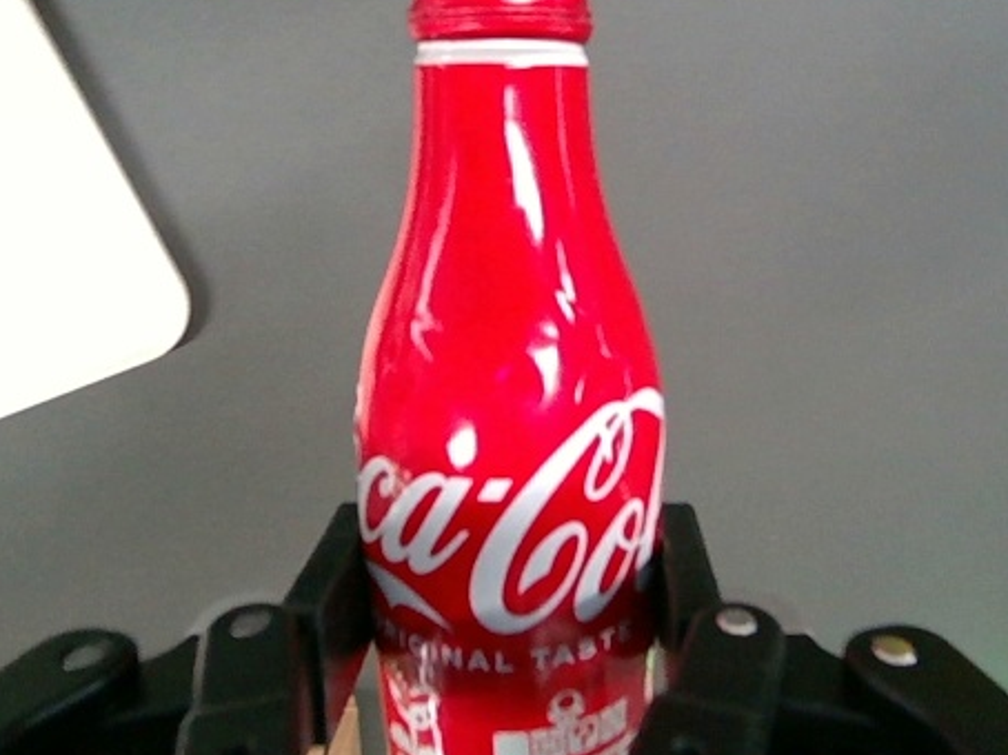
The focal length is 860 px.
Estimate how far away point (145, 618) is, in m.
0.53
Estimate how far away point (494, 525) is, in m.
0.12
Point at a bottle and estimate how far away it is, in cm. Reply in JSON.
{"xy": [511, 440], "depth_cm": 11.5}
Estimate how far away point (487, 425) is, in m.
0.12
